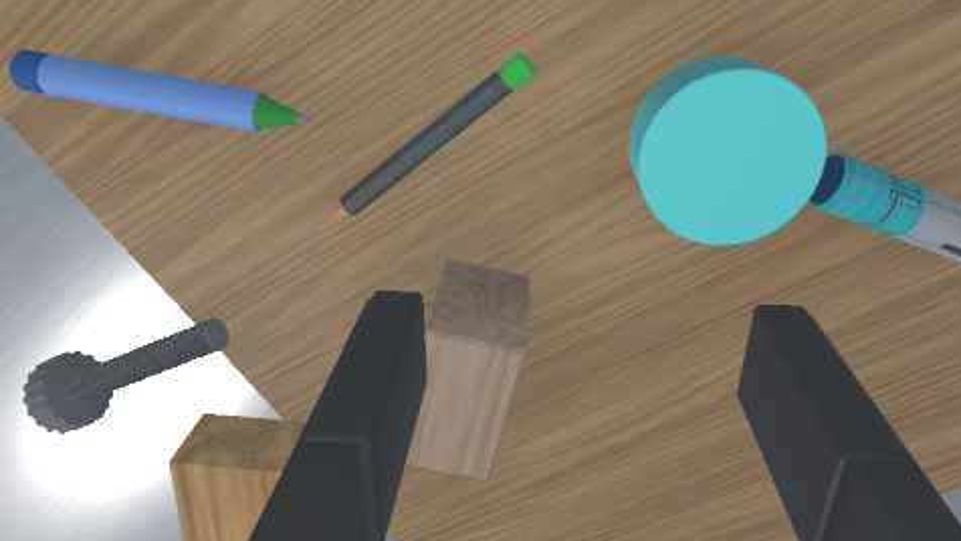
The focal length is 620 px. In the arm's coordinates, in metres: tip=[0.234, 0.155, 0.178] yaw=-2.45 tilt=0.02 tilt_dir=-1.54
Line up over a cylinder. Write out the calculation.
Cylinder: pixel (727, 150)
Going straight down, the gripper lands at: (564, 178)
Offset right in the image ≈ 0.045 m
Offset up in the image ≈ 0.018 m
Image right, in the arm's axes = (cos(yaw), sin(yaw)) = (cos(-2.45), sin(-2.45)) = (-0.770, -0.638)
Image up, in the arm's axes = (-sin(yaw), cos(yaw)) = (0.638, -0.770)
Move = offset right · image right + offset up · image up = 0.045 · (-0.770, -0.638) + 0.018 · (0.638, -0.770) = (-0.023, -0.043) m
Target = tip + move = (0.234, 0.155) + (-0.023, -0.043) = (0.211, 0.112) m
Distance to move = √((-0.023)² + (-0.043)²) = 0.049 m
Lined up before moving (within 0.02 m)? 0.049 ≥ 0.02, so no
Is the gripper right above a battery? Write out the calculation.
Battery: pixel (917, 214)
Going straight down, the gripper lands at: (564, 178)
Offset right in the image ≈ 0.108 m
Offset up in the image ≈ -0.003 m
Image right, in the arm's axes = (cos(yaw), sin(yaw)) = (cos(-2.45), sin(-2.45)) = (-0.770, -0.638)
Image up, in the arm's axes = (-sin(yaw), cos(yaw)) = (0.638, -0.770)
Move = offset right · image right + offset up · image up = 0.108 · (-0.770, -0.638) + (-0.003) · (0.638, -0.770) = (-0.085, -0.067) m
Target = tip + move = (0.234, 0.155) + (-0.085, -0.067) = (0.149, 0.088) m
Distance to move = √((-0.085)² + (-0.067)²) = 0.108 m
Lined up (within 0.02 m)? 0.108 ≥ 0.02, so no
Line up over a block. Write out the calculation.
Block: pixel (471, 368)
Going straight down, the gripper lands at: (564, 178)
Offset right in the image ≈ -0.028 m
Offset up in the image ≈ -0.043 m
Image right, in the arm's axes = (cos(yaw), sin(yaw)) = (cos(-2.45), sin(-2.45)) = (-0.770, -0.638)
Image up, in the arm's axes = (-sin(yaw), cos(yaw)) = (0.638, -0.770)
Move = offset right · image right + offset up · image up = -0.028 · (-0.770, -0.638) + (-0.043) · (0.638, -0.770) = (-0.006, 0.051) m
Target = tip + move = (0.234, 0.155) + (-0.006, 0.051) = (0.228, 0.206) m
Distance to move = √((-0.006)² + 0.051²) = 0.051 m
Lined up before moving (within 0.02 m)? 0.051 ≥ 0.02, so no
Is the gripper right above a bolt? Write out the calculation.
Bolt: pixel (79, 386)
Going straight down, the gripper lands at: (564, 178)
Offset right in the image ≈ -0.174 m
Offset up in the image ≈ -0.078 m
Image right, in the arm's axes = (cos(yaw), sin(yaw)) = (cos(-2.45), sin(-2.45)) = (-0.770, -0.638)
Image up, in the arm's axes = (-sin(yaw), cos(yaw)) = (0.638, -0.770)
Move = offset right · image right + offset up · image up = -0.174 · (-0.770, -0.638) + (-0.078) · (0.638, -0.770) = (0.084, 0.171) m
Target = tip + move = (0.234, 0.155) + (0.084, 0.171) = (0.318, 0.326) m
Distance to move = √(0.084² + 0.171²) = 0.191 m
Lined up (within 0.02 m)? 0.191 ≥ 0.02, so no
